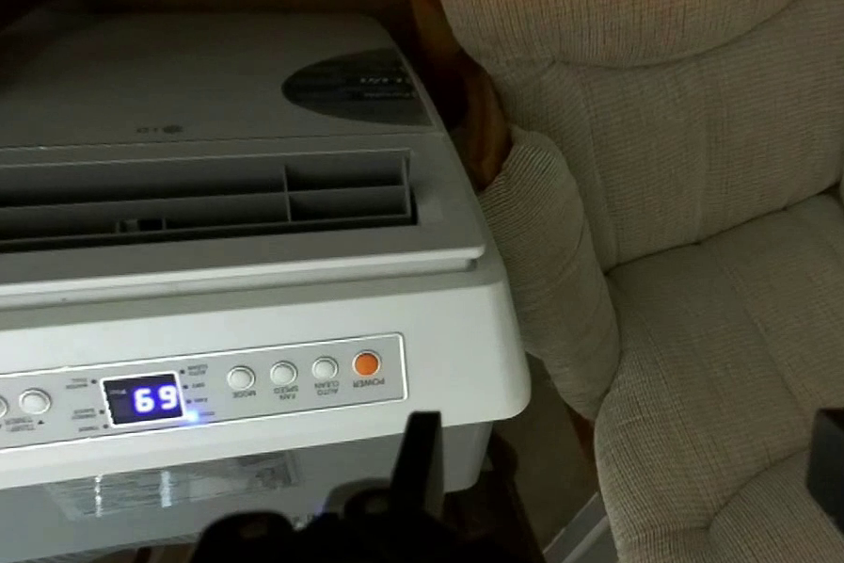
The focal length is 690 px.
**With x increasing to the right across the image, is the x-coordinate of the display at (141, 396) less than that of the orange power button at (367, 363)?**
yes

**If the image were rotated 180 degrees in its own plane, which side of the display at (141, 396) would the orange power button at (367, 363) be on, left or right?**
left

